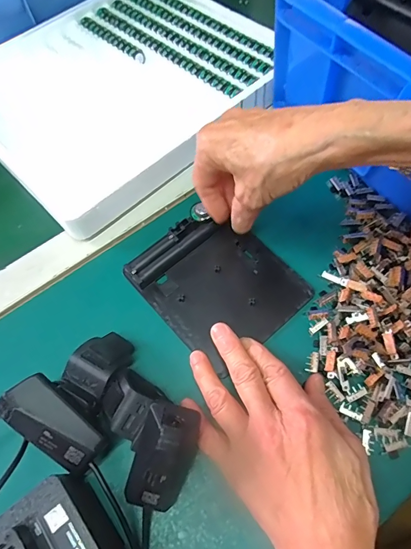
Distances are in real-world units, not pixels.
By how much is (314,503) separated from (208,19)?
522mm

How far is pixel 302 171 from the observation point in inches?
8.66

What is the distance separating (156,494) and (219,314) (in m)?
0.137

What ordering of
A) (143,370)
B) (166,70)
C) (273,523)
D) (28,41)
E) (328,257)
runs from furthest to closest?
1. (28,41)
2. (166,70)
3. (328,257)
4. (143,370)
5. (273,523)

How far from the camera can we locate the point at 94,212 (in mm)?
333

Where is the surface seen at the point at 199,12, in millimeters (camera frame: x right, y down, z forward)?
(-7, -327, 480)

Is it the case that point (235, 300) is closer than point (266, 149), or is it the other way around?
point (266, 149)

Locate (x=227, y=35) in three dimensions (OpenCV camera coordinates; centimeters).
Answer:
(2.7, -28.3, 45.3)

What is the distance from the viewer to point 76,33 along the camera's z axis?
0.479 metres

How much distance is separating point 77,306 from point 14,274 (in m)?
0.071

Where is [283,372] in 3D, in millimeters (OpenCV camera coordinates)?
(53, 67, 249)

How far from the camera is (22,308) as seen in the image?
0.328m

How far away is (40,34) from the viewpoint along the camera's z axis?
0.478 metres

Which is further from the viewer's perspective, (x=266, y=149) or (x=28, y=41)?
(x=28, y=41)

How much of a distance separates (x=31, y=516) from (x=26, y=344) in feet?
0.444

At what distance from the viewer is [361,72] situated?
27.8 centimetres

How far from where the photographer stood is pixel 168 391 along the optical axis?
0.911ft

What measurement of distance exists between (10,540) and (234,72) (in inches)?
17.42

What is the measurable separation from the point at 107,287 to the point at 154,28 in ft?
1.133

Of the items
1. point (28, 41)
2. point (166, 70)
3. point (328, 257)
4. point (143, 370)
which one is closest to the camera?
point (143, 370)

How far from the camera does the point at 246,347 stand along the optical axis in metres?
0.277

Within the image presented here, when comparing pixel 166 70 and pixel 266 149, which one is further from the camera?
pixel 166 70

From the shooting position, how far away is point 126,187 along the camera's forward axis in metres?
0.341
